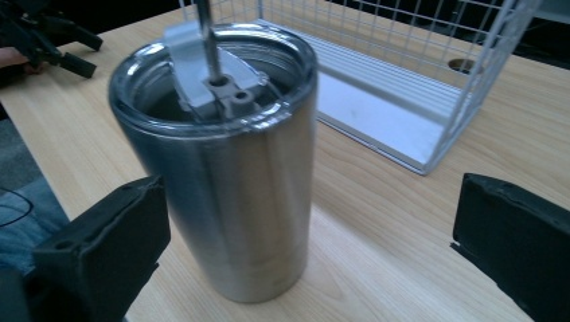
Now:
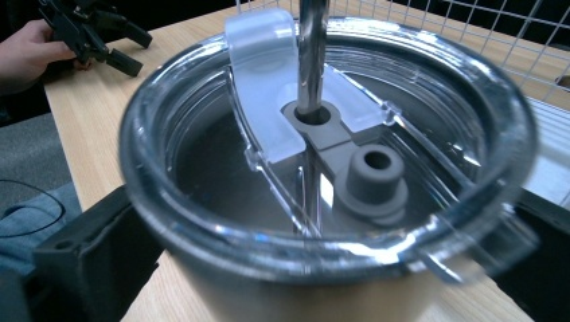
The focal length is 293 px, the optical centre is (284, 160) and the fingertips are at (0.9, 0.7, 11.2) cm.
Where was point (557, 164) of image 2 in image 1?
[437, 124]
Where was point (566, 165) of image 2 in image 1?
[443, 124]
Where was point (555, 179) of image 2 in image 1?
[433, 133]
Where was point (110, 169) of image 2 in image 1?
[77, 159]
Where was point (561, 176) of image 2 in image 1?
[437, 131]
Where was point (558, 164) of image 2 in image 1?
[438, 124]
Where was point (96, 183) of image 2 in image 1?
[65, 172]
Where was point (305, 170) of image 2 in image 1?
[217, 112]
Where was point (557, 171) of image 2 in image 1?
[436, 128]
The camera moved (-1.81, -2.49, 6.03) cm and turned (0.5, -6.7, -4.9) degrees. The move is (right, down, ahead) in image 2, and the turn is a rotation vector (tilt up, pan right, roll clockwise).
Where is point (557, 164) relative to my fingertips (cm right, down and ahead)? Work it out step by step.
In image 1: (437, 124)
Lens distortion: small
Corrected for the turn = (437, 124) rotated by (-0.5, 6.7, 4.9) degrees = (486, 140)
Shift in x = 486 - 557 = -71 px
Pixels from centre = 486 - 284 = 202 px
Depth = (focal length * move right - pixels from centre * move ahead) / shift = (293 * (-1.81) - 202 * 6.03) / (-71) = (-530.33 - 1218.06) / (-71) = -1748.39 / (-71) = 24.6 cm
Right of the camera ≈ 23.1 cm
Down from the camera ≈ 0.3 cm
Offset = (right, down, depth) - fingertips = (23.1, 0.3, 24.6) - (0.9, 0.7, 11.2) = (22.2, -0.4, 13.4) cm
Would closing now pinch that exact spot? no
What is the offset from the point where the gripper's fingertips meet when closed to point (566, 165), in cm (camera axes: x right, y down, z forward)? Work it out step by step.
In image 1: (443, 124)
Lens distortion: small
Corrected for the turn = (443, 124) rotated by (-0.5, 6.7, 4.9) degrees = (493, 140)
Shift in x = 493 - 566 = -73 px
Pixels from centre = 493 - 284 = 209 px
Depth = (focal length * move right - pixels from centre * move ahead) / shift = (293 * (-1.81) - 209 * 6.03) / (-73) = (-530.33 - 1260.27) / (-73) = -1790.6 / (-73) = 24.5 cm
Right of the camera ≈ 23.8 cm
Down from the camera ≈ 0.4 cm
Offset = (right, down, depth) - fingertips = (23.8, 0.4, 24.5) - (0.9, 0.7, 11.2) = (22.9, -0.3, 13.3) cm
Would closing now pinch that exact spot? no
